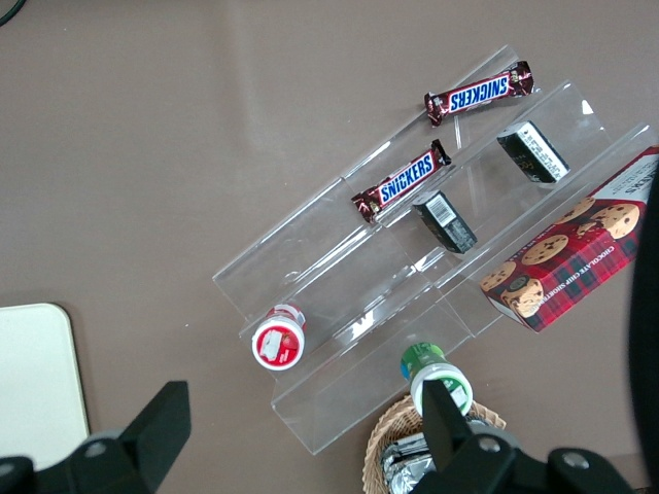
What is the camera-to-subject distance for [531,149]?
415 mm

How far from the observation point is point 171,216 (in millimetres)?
573

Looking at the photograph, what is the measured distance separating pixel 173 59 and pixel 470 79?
40.3 cm

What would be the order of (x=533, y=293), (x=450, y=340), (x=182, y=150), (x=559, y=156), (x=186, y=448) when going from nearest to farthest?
(x=533, y=293) → (x=559, y=156) → (x=450, y=340) → (x=182, y=150) → (x=186, y=448)

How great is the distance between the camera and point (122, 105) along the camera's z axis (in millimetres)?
559

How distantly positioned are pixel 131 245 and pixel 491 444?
57.9 cm

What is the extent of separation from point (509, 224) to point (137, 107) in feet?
1.739

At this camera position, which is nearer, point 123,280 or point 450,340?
point 450,340

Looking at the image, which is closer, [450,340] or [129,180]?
[450,340]

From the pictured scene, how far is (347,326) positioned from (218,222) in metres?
0.235

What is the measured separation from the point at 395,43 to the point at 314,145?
176 millimetres

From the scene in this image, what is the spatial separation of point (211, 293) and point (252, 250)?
0.087 metres

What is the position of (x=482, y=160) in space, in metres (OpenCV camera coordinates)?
(0.205, -0.118, 0.574)

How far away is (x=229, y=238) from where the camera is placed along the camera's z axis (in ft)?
1.898

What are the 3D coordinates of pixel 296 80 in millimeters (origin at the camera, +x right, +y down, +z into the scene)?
(-55, -224, 561)

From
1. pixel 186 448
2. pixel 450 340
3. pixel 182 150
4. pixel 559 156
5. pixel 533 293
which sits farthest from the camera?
pixel 186 448

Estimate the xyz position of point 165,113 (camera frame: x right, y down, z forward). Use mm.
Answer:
(-233, -178, 560)

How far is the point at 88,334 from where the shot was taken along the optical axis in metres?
0.589

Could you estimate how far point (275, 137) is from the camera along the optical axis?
568mm

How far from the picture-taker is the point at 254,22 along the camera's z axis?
1.809ft

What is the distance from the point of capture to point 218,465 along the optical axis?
61.3 cm

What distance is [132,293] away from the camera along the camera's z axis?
1.916ft
